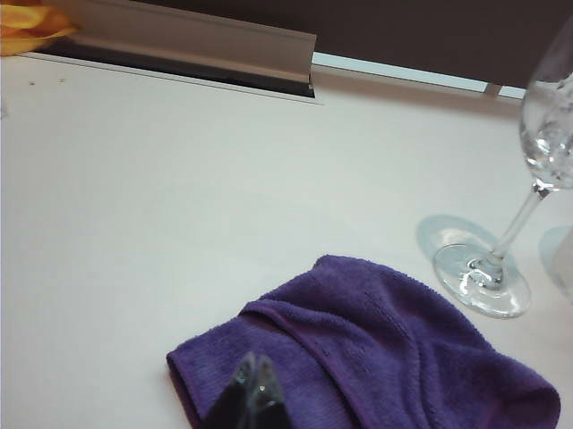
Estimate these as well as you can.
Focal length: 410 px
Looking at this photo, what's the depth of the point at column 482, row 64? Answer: 652 millimetres
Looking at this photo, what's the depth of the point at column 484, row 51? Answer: 638 millimetres
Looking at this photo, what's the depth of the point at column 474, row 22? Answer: 610 millimetres
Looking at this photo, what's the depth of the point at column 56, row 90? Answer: 402 millimetres
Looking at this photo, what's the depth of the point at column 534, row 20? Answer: 608 millimetres
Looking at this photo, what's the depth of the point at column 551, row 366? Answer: 256 millimetres
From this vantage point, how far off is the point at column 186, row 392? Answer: 195 millimetres
